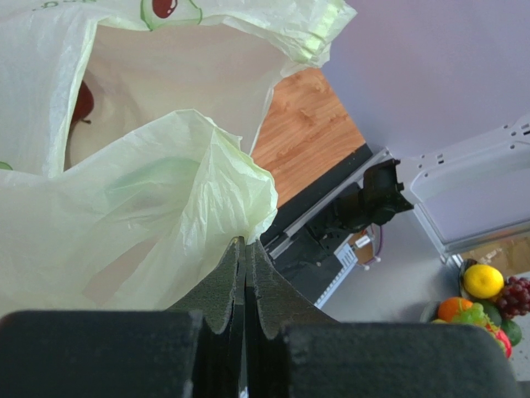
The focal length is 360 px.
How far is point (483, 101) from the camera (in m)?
0.721
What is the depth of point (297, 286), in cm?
55.6
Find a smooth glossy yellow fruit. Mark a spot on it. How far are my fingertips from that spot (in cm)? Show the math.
Where the fingertips would meet: at (245, 248), depth: about 14.9 cm
Smooth glossy yellow fruit: at (483, 279), depth: about 79.6 cm
Forward = object depth - fingertip depth = 79.6 - 14.9 = 64.7 cm
Right of the fingertips: about 53.1 cm
Down from the fingertips: about 15.5 cm
Total distance = sqrt(forward^2 + right^2 + down^2) = sqrt(64.7^2 + 53.1^2 + 15.5^2) = 85.1 cm
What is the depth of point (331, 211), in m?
0.664
